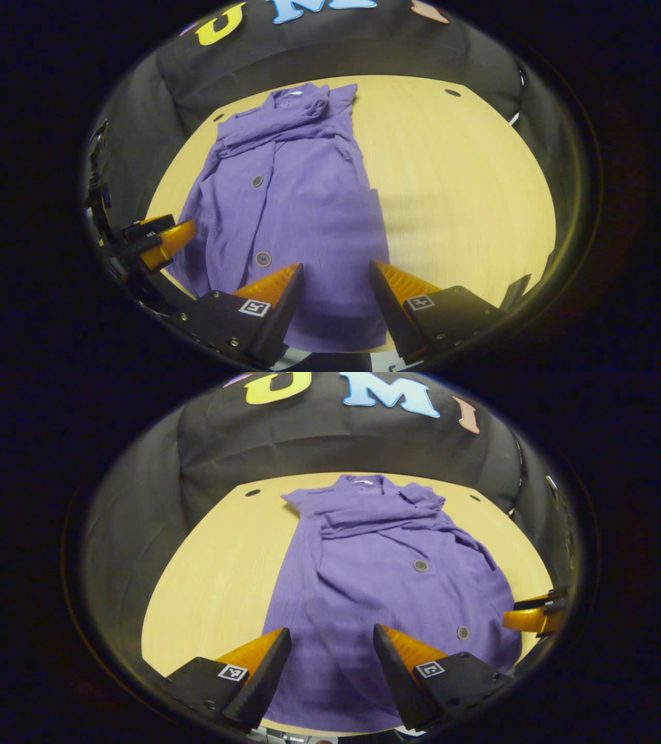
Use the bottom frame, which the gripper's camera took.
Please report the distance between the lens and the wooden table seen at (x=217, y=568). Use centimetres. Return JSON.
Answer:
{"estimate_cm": 26.3}
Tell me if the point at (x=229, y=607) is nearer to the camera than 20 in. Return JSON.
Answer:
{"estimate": true}
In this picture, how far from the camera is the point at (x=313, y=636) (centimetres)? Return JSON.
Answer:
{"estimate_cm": 17.0}
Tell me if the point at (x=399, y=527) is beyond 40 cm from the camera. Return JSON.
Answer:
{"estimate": false}
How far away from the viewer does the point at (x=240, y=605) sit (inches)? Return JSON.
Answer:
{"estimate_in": 8.3}
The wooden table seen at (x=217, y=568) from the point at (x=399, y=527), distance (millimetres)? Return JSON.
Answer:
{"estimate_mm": 355}
